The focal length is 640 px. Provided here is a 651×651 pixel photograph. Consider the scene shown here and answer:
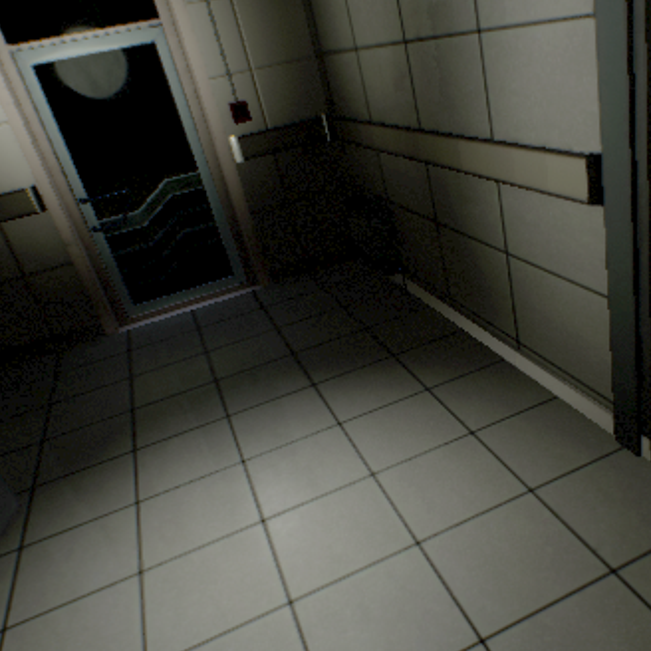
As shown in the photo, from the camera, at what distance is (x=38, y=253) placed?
16.5 ft

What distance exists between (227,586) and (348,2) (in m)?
3.39

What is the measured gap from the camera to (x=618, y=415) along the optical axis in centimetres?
244

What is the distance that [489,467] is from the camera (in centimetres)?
260

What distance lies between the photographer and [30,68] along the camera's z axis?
4.78m

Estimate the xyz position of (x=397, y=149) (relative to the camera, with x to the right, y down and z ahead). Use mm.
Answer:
(463, -1048, 3876)

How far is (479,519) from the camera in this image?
7.67ft

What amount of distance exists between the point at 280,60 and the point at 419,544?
3946mm

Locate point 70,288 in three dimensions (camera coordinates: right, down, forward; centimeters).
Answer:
(-186, -25, 515)

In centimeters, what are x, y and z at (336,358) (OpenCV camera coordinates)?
(9, 21, 393)

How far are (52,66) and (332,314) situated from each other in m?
2.55

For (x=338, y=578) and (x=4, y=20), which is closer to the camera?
(x=338, y=578)

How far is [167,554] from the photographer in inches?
105

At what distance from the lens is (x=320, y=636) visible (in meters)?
2.06

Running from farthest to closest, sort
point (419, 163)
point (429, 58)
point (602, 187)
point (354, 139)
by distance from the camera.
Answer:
point (354, 139) > point (419, 163) > point (429, 58) > point (602, 187)

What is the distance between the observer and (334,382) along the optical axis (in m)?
3.65

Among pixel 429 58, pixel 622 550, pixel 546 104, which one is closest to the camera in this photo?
pixel 622 550

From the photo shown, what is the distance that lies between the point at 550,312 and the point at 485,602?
136 cm

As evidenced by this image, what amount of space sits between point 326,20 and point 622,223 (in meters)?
3.15

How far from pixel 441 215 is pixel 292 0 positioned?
2309 mm

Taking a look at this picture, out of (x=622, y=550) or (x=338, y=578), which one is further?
(x=338, y=578)

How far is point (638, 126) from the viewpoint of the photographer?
74.6 inches
